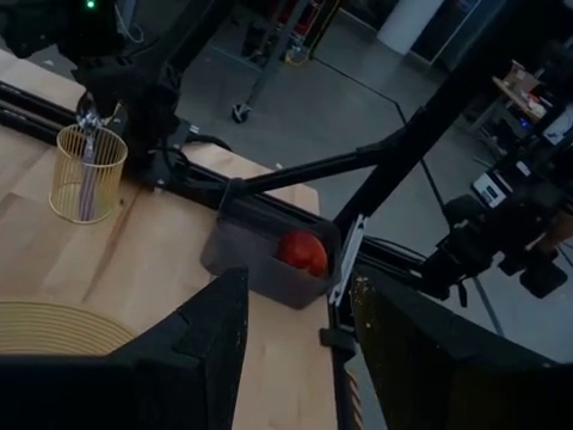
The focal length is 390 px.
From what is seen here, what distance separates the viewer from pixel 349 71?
4.58 meters

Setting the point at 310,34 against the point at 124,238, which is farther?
the point at 310,34

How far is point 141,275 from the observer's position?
0.49m

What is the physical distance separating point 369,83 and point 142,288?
4.61 m

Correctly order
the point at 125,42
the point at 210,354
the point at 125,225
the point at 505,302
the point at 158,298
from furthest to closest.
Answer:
the point at 505,302
the point at 125,225
the point at 158,298
the point at 125,42
the point at 210,354

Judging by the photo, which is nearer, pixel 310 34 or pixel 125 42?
pixel 125 42

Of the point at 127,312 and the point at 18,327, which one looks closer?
the point at 18,327

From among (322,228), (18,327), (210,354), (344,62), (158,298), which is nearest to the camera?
(210,354)

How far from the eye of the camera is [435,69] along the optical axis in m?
6.02

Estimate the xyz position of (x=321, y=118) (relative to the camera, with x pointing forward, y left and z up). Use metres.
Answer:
(3.291, -0.293, 0.812)

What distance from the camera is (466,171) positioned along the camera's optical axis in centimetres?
423.3

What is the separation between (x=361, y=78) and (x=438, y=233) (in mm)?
2460

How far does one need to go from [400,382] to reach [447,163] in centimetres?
441.0

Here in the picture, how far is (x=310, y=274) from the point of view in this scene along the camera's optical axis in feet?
1.85

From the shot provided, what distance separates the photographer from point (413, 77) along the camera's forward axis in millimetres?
5482

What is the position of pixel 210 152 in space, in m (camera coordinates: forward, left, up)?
(0.752, 0.149, 0.122)

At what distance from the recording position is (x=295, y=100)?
10.802 ft

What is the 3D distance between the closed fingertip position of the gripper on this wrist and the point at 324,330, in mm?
485

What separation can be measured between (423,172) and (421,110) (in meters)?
3.29

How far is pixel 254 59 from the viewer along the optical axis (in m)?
3.04

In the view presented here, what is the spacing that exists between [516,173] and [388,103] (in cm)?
164.3

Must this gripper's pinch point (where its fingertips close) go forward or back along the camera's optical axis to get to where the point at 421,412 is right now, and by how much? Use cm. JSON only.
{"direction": "back", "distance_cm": 4.0}

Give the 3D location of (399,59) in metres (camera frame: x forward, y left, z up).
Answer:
(5.704, -1.638, 2.272)

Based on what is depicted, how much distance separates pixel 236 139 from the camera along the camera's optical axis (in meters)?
2.44

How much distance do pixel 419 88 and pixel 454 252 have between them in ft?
16.59

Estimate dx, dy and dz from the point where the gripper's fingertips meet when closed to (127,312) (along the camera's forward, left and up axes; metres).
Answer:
(0.334, 0.193, -0.094)

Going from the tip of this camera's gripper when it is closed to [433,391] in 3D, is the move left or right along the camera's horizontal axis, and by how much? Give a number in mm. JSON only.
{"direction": "right", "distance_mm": 19}
